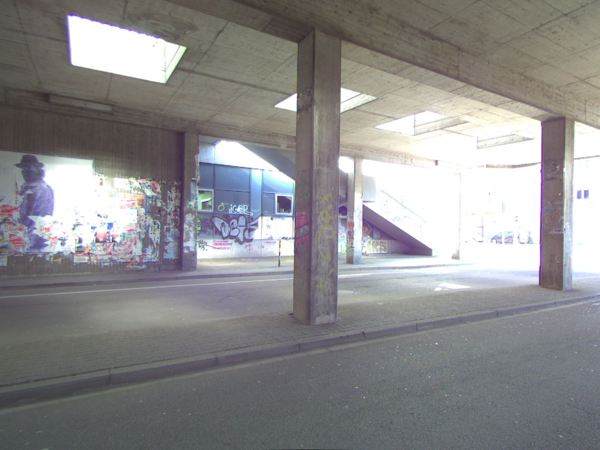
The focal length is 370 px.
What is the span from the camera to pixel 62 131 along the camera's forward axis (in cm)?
1085

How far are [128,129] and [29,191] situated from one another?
3141 millimetres

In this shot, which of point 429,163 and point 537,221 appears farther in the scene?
point 429,163

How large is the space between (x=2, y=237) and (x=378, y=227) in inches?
664

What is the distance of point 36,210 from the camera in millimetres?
10562

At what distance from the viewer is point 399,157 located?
1720 cm

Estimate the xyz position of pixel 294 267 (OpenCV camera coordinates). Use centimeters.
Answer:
(-9, 62, 550)

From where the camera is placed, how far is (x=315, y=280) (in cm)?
523

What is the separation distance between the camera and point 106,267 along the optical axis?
11438 mm

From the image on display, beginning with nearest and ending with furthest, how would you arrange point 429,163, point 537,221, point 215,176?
point 537,221 → point 215,176 → point 429,163

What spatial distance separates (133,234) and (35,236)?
2474mm

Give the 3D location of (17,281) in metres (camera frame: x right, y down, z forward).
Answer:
(-7.03, 1.36, 9.39)

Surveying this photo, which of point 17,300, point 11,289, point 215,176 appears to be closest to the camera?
point 17,300

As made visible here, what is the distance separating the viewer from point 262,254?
17706 millimetres

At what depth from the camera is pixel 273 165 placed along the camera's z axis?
16.3 m

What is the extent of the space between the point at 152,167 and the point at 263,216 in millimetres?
6597

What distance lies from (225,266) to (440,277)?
7.11 metres

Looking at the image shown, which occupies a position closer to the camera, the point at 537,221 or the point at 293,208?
the point at 293,208

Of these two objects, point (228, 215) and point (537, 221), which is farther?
point (228, 215)

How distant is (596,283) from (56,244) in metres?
14.8

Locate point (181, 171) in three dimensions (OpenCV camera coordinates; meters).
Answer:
(-3.92, -1.69, 12.35)

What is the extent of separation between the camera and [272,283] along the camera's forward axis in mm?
9711

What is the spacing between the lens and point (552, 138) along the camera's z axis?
8.95 metres
